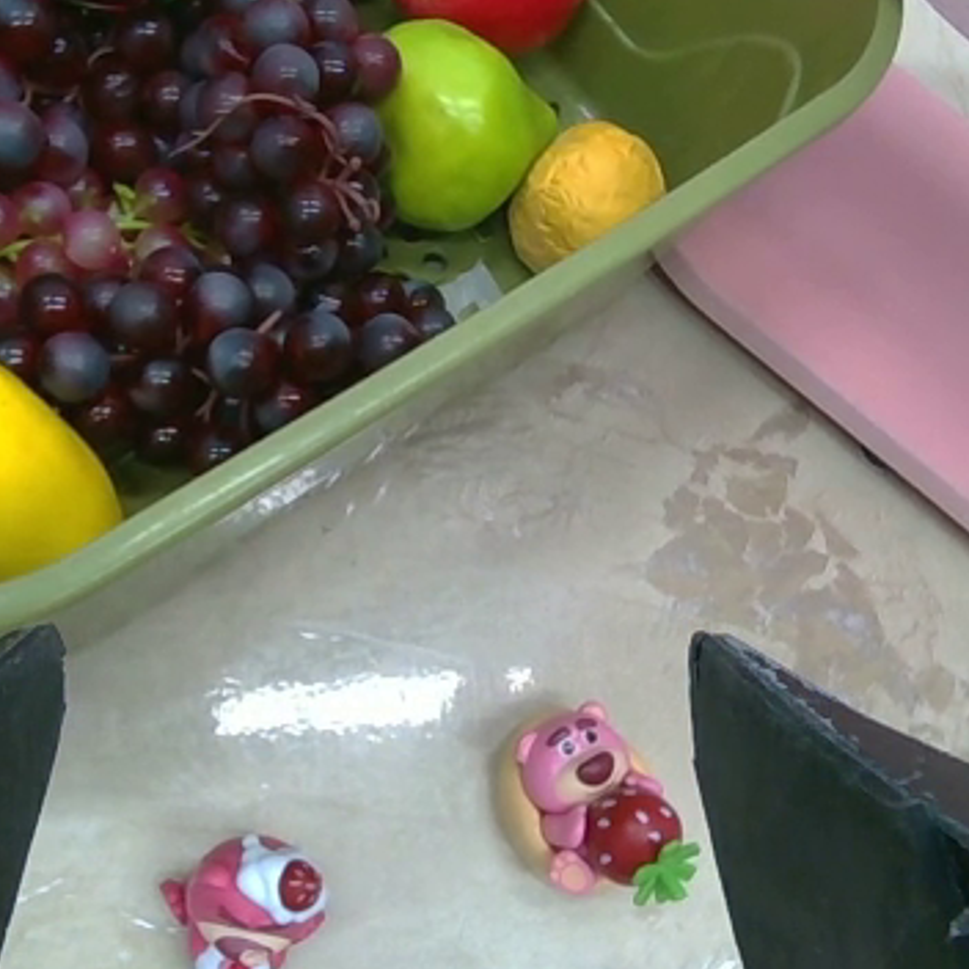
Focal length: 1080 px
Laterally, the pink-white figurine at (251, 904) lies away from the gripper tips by 41 millimeters left.
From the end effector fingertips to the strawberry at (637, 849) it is 214 millimeters.
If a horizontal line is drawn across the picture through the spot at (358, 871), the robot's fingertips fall above it.
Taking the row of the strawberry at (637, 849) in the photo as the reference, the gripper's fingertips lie above it.
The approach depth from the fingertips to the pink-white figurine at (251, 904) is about 27 millimeters.
